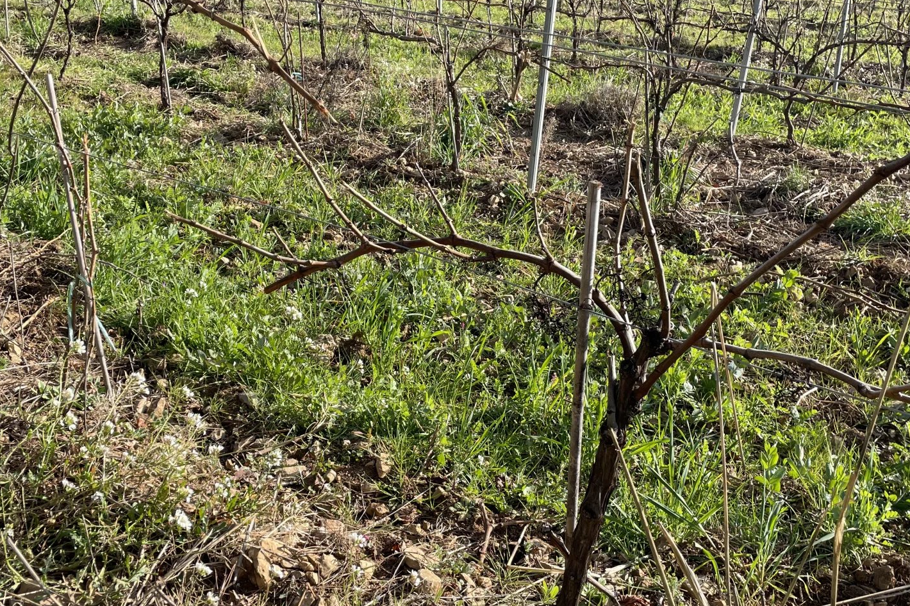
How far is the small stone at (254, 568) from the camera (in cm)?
201.4
